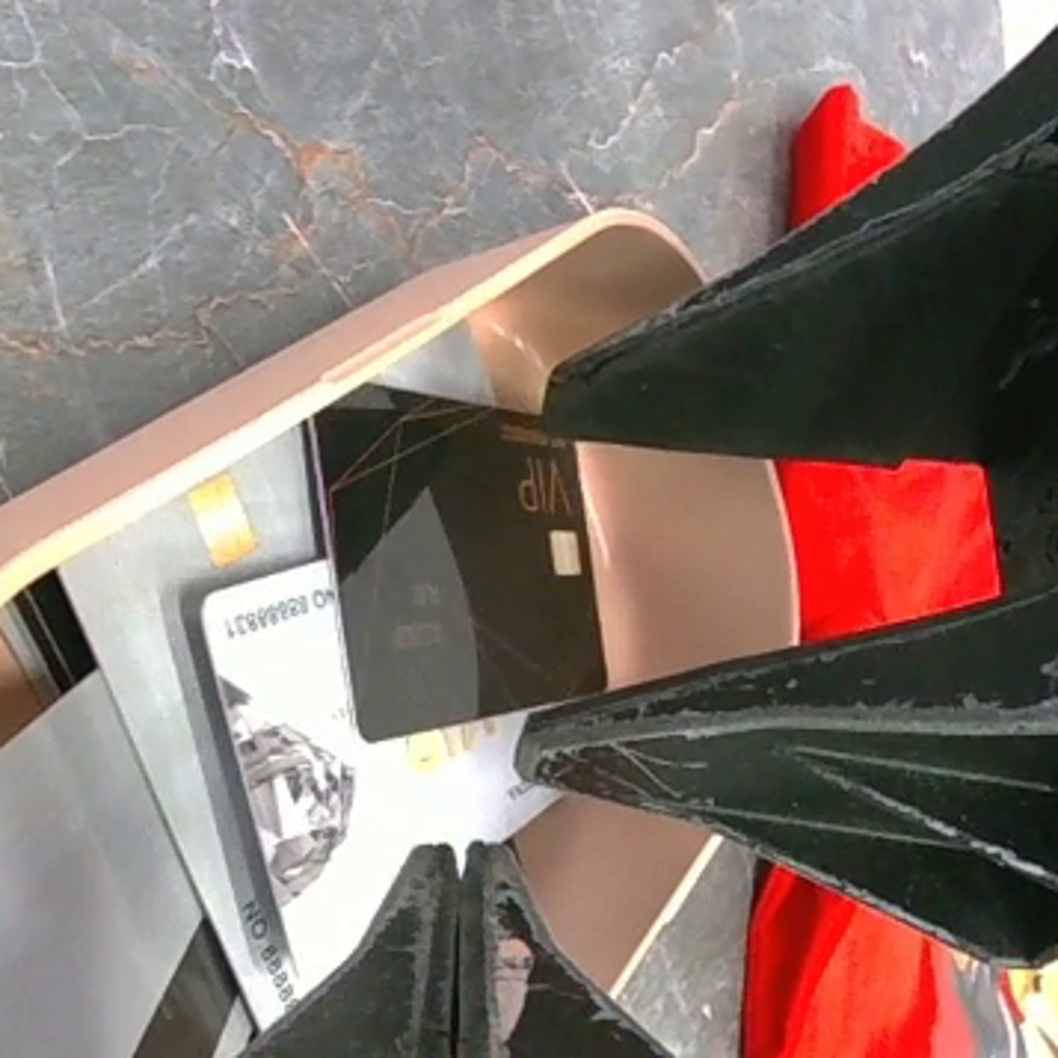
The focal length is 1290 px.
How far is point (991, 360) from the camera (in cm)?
19.6
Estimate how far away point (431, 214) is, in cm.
23.5
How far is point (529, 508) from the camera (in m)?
0.234
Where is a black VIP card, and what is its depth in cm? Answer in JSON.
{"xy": [460, 549], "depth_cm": 21.4}
